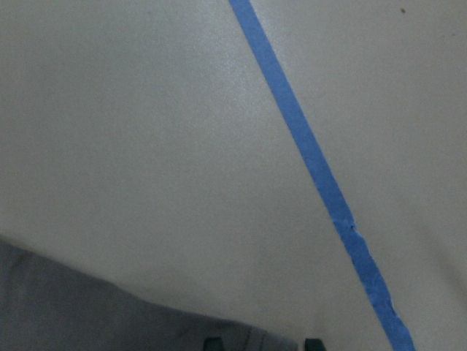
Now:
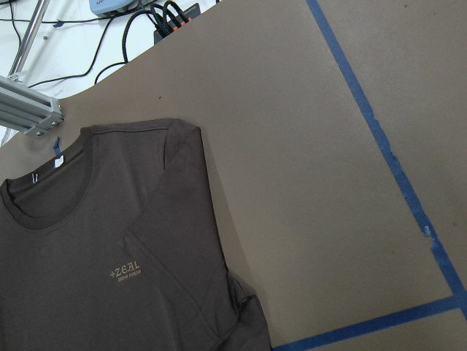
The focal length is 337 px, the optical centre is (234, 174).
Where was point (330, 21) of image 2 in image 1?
[262, 18]
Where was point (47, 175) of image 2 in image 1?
out of view
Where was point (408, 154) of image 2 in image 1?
[420, 310]
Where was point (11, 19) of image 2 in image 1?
out of view
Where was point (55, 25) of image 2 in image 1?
out of view
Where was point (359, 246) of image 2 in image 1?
out of view
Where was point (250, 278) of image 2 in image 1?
out of view
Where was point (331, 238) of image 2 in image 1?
out of view
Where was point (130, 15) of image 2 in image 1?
out of view
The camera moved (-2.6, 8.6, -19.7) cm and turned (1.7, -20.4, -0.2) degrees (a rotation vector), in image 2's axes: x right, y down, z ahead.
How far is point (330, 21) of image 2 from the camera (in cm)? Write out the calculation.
In image 1: (262, 18)
Lens distortion: small
Without the rotation = (262, 18) rotated by (-1.7, 20.4, 0.2) degrees = (391, 15)
Disparity in x = 391 - 330 = 61 px
Pixels from centre = 391 - 234 = 157 px
Depth = (focal length × move right - pixels from centre × move ahead) / disparity = (337 × (-2.6) - 157 × (-19.7)) / 61 = (-876.2 - (-3092.9)) / 61 = 2216.7 / 61 = 36.3 cm
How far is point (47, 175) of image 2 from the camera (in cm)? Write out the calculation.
In image 1: out of view, so can't triangulate
Depth by eye ≈ 49.6 cm
